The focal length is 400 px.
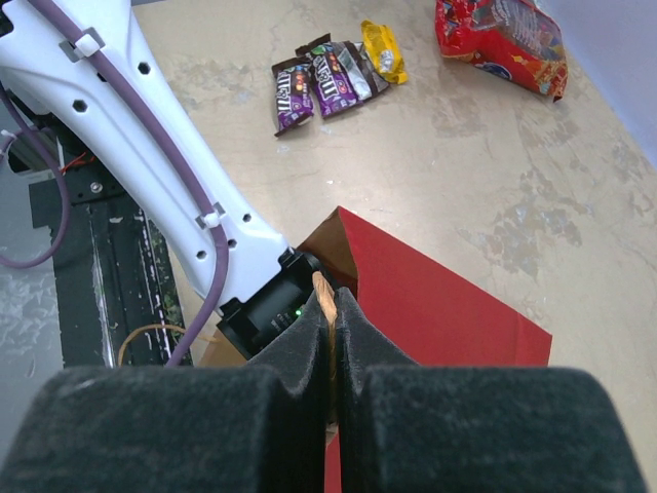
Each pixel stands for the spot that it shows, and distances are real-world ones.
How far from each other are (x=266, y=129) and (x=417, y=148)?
0.217 m

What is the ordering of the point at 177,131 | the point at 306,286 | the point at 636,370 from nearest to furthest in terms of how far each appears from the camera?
the point at 177,131 → the point at 306,286 → the point at 636,370

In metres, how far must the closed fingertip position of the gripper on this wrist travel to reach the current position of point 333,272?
0.151

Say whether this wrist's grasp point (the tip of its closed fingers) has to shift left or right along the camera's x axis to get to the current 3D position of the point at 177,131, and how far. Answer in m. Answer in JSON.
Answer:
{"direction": "left", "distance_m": 0.079}

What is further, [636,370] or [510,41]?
[510,41]

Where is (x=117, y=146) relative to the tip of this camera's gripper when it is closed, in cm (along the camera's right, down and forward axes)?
(-10.3, -6.6, 4.1)

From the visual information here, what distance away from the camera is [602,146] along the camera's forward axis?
0.603 metres

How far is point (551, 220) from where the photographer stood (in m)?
0.550

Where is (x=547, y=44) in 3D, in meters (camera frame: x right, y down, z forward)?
(0.311, -0.304, 0.584)

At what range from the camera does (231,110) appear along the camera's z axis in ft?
1.907

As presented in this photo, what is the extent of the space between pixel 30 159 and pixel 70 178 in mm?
61

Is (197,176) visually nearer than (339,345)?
No

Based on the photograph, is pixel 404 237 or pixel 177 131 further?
pixel 404 237

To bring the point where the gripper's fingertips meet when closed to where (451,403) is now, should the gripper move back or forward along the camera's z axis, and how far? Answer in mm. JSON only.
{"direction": "back", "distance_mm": 117}

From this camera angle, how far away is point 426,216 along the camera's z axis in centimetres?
53.9

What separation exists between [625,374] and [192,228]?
0.523 metres

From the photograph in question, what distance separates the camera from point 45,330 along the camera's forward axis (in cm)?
44.6

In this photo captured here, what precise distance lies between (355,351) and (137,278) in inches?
18.15

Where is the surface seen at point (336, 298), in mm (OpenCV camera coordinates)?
(0, 15, 130)

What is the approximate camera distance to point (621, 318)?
504mm

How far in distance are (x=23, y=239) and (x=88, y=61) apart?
42.0cm

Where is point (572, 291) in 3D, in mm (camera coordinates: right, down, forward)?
(304, 50, 513)

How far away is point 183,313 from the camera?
0.472m

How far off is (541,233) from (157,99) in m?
0.506

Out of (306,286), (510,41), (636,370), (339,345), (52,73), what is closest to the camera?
(339,345)

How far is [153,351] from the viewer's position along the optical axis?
449mm

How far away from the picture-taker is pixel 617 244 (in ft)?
1.779
